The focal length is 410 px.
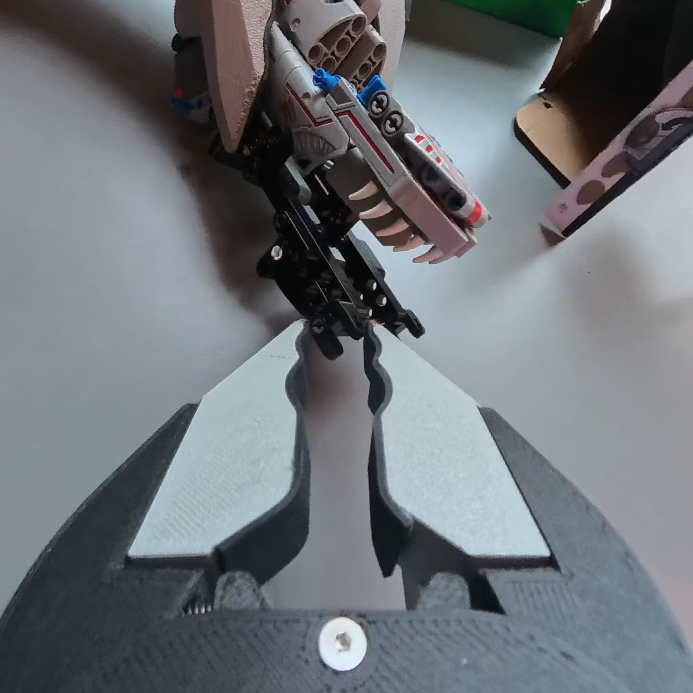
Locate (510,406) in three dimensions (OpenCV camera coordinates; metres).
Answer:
(0.086, 0.032, 0.214)

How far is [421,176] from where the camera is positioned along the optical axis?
0.416ft

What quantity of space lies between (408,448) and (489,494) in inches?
0.69

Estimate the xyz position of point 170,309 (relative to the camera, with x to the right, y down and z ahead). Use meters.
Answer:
(-0.078, -0.016, 0.180)

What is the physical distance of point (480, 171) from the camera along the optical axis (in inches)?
10.77

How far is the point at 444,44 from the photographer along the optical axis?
0.312m

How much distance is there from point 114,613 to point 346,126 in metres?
0.133

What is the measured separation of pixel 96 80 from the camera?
0.211m

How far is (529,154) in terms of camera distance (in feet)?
0.968

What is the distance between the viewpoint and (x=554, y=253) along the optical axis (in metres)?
0.266

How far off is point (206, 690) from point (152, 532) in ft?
0.092

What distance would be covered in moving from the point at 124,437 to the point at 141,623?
0.119 m

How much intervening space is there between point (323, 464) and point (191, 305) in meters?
0.092

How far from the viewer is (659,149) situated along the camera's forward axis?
0.216 meters

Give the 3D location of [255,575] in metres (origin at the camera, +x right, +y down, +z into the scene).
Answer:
(-0.016, 0.040, 0.069)

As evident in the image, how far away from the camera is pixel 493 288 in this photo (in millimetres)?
241

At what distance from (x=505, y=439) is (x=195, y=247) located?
16.5 centimetres

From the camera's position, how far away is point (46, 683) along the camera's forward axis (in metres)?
0.047
